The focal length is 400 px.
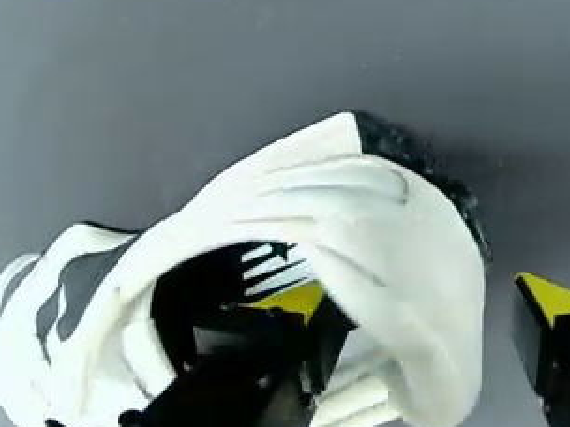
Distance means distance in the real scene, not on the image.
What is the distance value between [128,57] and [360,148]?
12.0 centimetres

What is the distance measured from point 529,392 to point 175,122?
0.800ft

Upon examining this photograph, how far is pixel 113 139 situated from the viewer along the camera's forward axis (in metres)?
0.18

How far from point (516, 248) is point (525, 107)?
0.07m

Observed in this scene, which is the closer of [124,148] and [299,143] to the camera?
[299,143]

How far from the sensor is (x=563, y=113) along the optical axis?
5.71 inches

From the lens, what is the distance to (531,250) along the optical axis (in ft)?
0.54

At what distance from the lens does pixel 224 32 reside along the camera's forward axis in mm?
161

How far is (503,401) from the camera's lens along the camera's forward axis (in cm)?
19.4

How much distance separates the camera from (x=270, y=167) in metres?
0.17

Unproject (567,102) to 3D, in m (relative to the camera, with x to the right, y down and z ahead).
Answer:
(0.130, -0.050, 0.143)

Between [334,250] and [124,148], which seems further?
[124,148]

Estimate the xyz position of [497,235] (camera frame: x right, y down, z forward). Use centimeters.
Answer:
(9.8, 1.3, 16.6)

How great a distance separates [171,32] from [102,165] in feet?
0.24

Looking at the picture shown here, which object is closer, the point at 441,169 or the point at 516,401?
the point at 441,169

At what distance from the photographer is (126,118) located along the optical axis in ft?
0.59

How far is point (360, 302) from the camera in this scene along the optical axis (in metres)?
0.08
